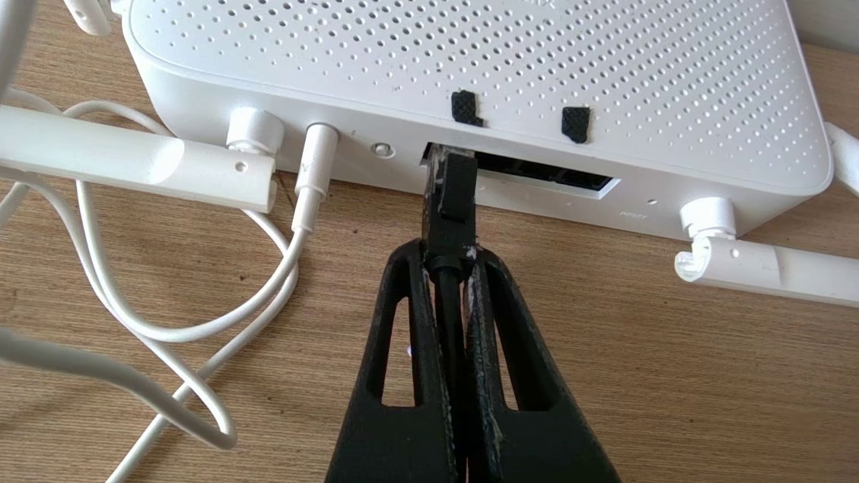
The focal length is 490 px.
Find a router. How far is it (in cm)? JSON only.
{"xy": [477, 84], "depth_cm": 11.6}
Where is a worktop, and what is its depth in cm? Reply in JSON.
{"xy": [675, 396], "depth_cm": 13.9}
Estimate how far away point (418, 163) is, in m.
0.128
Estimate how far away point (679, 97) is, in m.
0.126
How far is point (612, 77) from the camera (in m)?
0.124
